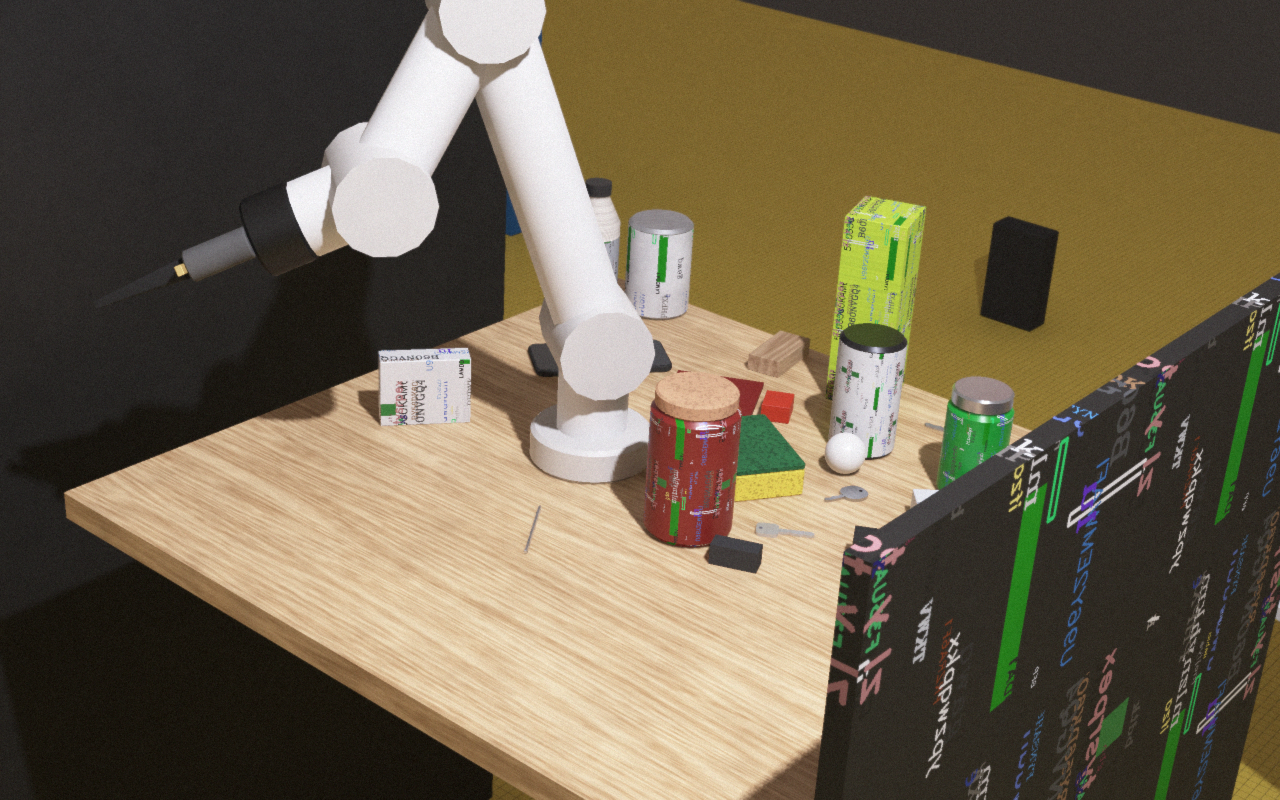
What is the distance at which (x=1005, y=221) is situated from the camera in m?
4.377

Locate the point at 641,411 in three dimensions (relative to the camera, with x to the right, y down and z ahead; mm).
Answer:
(2, 12, 1881)

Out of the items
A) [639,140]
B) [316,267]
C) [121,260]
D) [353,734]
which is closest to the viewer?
[121,260]

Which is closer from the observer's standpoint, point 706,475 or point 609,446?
point 706,475

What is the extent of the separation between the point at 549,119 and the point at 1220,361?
23.44 inches

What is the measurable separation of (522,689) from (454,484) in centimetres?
33.6

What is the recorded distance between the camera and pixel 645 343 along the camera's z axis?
169.0 centimetres

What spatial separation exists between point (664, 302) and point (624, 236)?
277.4cm

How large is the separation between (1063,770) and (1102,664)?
0.090 meters

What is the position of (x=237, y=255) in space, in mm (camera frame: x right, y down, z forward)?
(-340, -122, 1550)

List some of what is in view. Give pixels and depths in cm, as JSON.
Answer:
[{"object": "sponge", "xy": [766, 462], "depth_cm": 172.1}, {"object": "jar", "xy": [692, 458], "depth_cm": 159.3}]

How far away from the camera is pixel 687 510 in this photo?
1.616 m

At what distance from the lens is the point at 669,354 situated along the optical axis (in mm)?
2012

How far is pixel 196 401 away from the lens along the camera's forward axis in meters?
2.015

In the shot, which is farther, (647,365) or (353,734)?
(353,734)

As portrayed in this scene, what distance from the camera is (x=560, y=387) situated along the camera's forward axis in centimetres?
173.7

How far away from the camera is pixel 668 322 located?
2091mm

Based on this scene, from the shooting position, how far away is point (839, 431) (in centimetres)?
180.6
